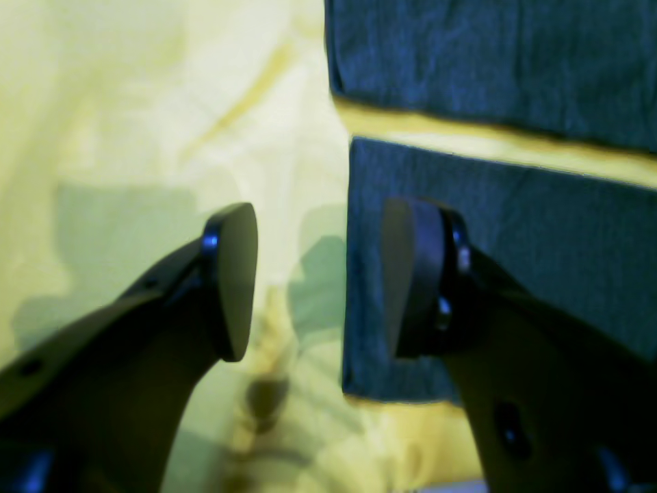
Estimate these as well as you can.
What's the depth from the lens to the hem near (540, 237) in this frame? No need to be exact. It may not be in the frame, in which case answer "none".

Around 179 mm

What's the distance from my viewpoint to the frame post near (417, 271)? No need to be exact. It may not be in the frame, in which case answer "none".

none

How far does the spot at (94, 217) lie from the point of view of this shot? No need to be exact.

Around 128 mm

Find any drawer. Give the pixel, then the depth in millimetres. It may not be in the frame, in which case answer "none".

none

